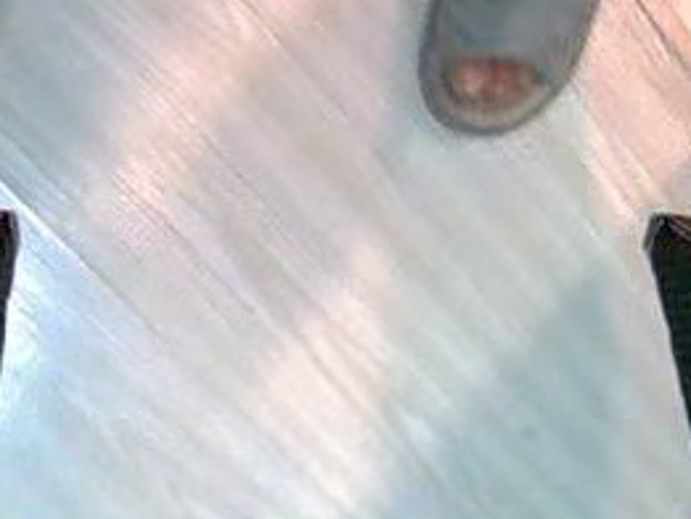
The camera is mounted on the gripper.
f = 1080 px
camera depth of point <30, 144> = 60.9 centimetres
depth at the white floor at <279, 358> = 70.1 centimetres
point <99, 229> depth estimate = 63.8 centimetres
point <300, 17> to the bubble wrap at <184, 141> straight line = Not in this picture
